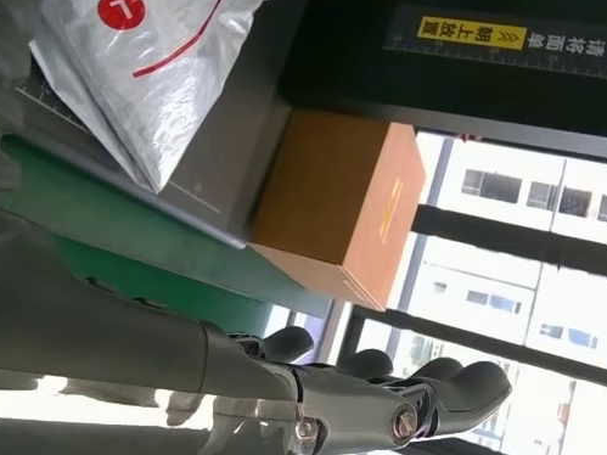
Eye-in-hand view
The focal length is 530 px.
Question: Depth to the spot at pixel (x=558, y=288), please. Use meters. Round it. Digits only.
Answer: 2.17

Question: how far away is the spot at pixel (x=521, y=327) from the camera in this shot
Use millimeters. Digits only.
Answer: 2181

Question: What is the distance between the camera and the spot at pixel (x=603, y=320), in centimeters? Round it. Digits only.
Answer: 207

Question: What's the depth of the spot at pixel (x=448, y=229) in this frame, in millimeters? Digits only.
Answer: 2391

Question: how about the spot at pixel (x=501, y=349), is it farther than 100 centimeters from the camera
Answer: Yes

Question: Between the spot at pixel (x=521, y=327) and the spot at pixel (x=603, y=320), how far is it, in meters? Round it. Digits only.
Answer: 0.34

